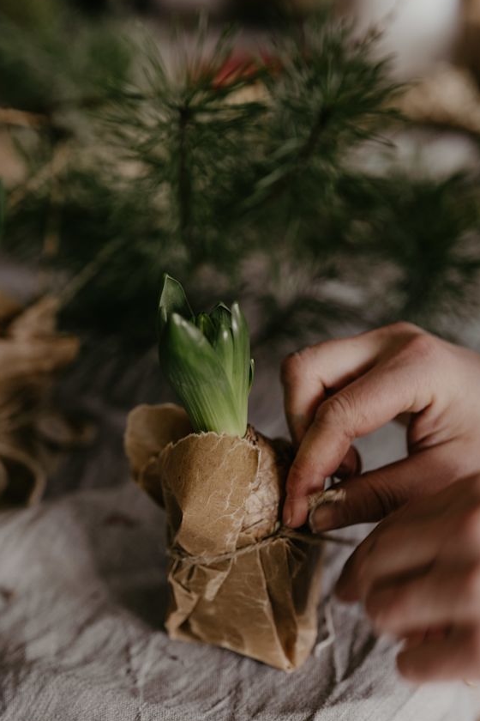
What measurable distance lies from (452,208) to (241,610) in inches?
16.0

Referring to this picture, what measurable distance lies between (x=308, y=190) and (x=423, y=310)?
0.51ft

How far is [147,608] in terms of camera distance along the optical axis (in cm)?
40

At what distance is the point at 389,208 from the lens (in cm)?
59

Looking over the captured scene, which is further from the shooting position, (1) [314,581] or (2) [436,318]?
(2) [436,318]

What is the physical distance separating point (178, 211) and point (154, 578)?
253mm

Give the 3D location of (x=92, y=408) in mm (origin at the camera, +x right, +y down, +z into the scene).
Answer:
(-121, 40, 601)

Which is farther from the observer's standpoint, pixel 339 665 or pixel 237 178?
pixel 237 178

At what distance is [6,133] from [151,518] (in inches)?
18.7

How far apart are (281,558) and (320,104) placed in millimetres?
289

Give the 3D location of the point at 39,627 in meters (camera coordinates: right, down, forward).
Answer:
(-0.11, 0.15, 0.39)

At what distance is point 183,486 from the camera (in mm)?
321

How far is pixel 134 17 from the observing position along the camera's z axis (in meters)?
1.08

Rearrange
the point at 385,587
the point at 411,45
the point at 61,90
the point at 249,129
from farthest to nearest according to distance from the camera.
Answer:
1. the point at 411,45
2. the point at 61,90
3. the point at 249,129
4. the point at 385,587

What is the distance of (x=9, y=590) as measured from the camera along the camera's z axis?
42 centimetres

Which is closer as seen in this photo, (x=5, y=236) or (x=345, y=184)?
(x=345, y=184)

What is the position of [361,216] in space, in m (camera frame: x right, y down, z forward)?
(0.10, -0.11, 0.59)

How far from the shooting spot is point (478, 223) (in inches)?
25.5

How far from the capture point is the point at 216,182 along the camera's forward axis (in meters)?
0.51

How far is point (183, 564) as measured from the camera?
0.34 meters

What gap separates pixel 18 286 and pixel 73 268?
131 mm

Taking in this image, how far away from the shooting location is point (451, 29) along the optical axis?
1148 millimetres

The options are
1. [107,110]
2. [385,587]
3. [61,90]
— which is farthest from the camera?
[61,90]
